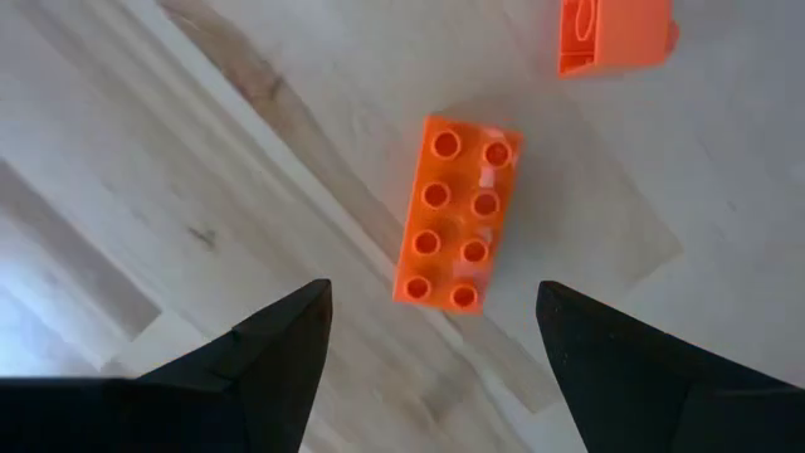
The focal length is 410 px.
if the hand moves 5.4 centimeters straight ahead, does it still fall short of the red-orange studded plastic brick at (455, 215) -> no
